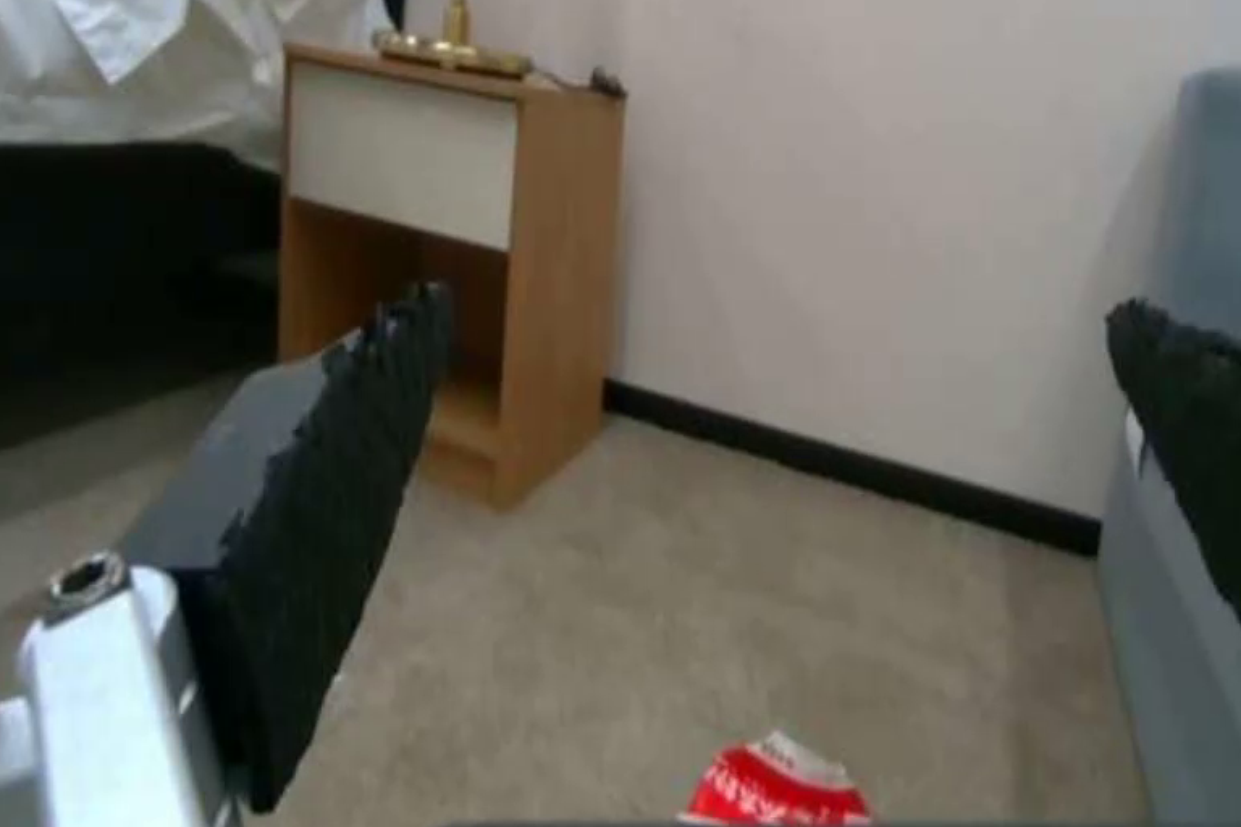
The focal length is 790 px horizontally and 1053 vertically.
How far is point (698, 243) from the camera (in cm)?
138.0
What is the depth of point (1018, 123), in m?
1.208
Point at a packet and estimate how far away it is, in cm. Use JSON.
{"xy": [776, 780], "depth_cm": 71.5}
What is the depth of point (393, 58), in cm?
110.4
